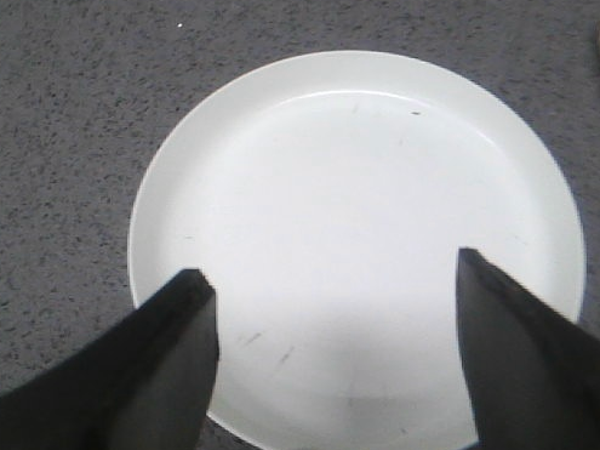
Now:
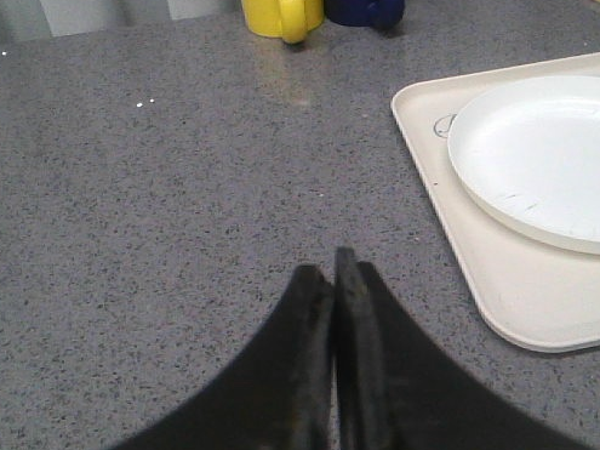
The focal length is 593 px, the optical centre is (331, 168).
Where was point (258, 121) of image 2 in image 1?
[385, 9]
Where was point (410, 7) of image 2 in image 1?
out of view
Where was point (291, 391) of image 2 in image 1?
on the gripper
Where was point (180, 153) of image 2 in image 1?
[265, 44]
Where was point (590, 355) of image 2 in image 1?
out of view
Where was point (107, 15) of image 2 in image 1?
out of view
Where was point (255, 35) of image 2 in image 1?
out of view
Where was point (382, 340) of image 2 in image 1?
on the gripper
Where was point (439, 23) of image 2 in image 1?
out of view
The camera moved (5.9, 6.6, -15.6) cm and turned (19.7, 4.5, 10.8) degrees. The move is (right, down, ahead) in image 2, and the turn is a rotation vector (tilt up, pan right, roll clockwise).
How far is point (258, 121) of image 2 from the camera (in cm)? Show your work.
In image 1: (385, 9)
Lens distortion: small
Corrected for the turn = (385, 9) rotated by (-19.7, -4.5, -10.8) degrees = (326, 213)
Parallax in y = 213 - 121 = 92 px
Pixels from centre = 213 - 168 = 45 px
Depth = (focal length * move down - pixels from centre * move ahead) / parallax = (593 * 6.6 - 45 * (-15.6)) / 92 = (3913.8 - (-702)) / 92 = 4615.8 / 92 = 50.2 cm
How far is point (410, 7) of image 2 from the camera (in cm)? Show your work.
In image 1: out of view, so can't triangulate
Depth by eye: about 65.5 cm
